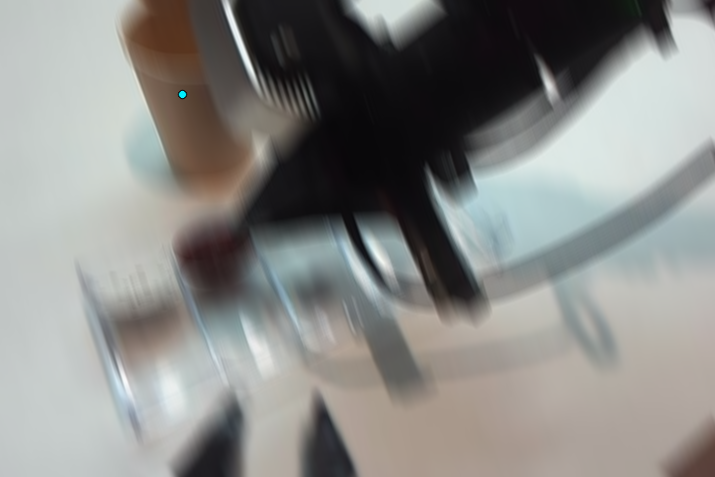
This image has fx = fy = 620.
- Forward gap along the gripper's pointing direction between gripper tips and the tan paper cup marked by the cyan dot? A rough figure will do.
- About 9 in, forward only.
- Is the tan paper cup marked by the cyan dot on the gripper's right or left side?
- left
